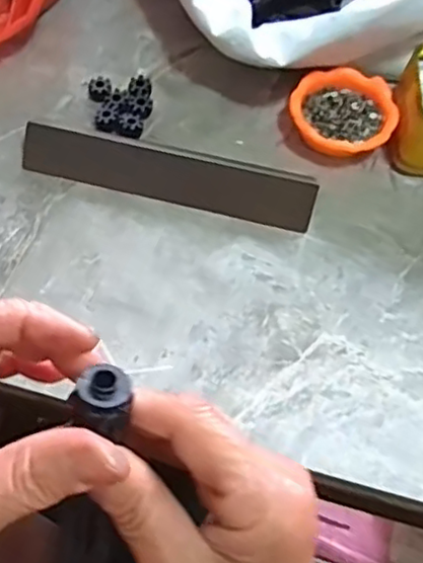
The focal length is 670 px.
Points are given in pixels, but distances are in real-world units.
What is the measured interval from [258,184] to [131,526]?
1.016 ft

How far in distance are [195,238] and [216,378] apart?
0.105 metres

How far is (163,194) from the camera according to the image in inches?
19.59

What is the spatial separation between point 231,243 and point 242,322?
0.061 meters

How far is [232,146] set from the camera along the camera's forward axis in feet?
1.733

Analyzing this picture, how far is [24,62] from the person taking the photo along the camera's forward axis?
54.2 centimetres

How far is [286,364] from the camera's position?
45.2cm

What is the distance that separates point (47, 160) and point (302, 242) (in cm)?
19.9

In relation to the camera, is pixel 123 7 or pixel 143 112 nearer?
pixel 143 112

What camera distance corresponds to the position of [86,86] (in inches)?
21.02

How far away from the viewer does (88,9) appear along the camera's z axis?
0.587 meters

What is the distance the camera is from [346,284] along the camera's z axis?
48.3 cm

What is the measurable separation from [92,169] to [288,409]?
221 millimetres

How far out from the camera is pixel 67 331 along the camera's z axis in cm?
22.4

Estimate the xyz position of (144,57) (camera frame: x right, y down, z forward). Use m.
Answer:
(-0.058, -0.193, 0.559)

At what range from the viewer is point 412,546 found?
1.243 m

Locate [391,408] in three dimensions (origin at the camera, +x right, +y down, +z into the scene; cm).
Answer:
(10.9, 7.9, 44.7)

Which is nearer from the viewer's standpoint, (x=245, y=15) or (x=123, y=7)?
(x=245, y=15)

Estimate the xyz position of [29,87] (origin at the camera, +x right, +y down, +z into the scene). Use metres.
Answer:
(-0.150, -0.162, 0.529)

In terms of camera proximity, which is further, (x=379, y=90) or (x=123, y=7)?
(x=123, y=7)
